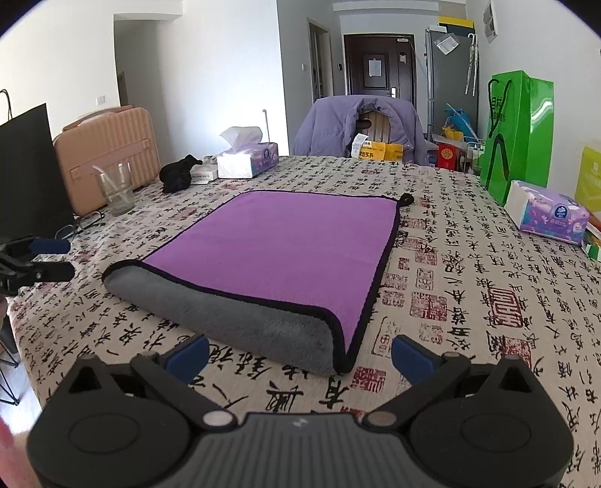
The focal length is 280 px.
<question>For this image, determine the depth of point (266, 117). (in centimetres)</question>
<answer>271.7 centimeters.</answer>
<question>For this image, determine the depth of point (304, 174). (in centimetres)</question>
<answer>60.3 centimeters.</answer>
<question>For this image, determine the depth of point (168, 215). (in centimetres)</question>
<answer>47.2 centimeters.</answer>
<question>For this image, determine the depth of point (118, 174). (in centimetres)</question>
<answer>48.3 centimeters.</answer>
